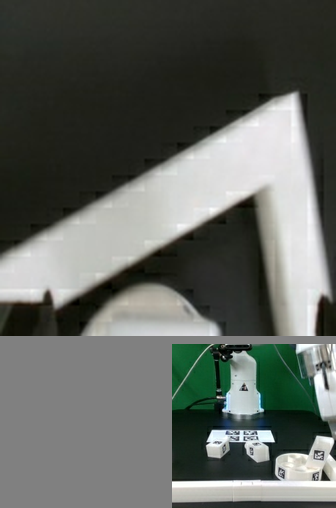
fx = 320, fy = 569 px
Operator: Given the matte black tabletop at pixel (96,54) and the white angled bar at pixel (198,186), return the one farther from the camera. Use a full sentence.
Robot: When the matte black tabletop at pixel (96,54) and the white angled bar at pixel (198,186) are compared by camera distance, the farther is the matte black tabletop.
Operator: What's the distance between the white angled bar at pixel (198,186) and the matte black tabletop at pixel (96,54)? Use a full sentence.
Robot: Between the white angled bar at pixel (198,186) and the matte black tabletop at pixel (96,54), the distance is 73 mm.
Operator: What distance separates point (15,17) from the camera? Tell me briefly.
Robot: The depth of point (15,17) is 178 mm.
Operator: Between point (70,102) and point (121,155), what's the distance? Use a full sentence.
Robot: In the real scene, point (70,102) and point (121,155) are separated by 33 mm, point to point.
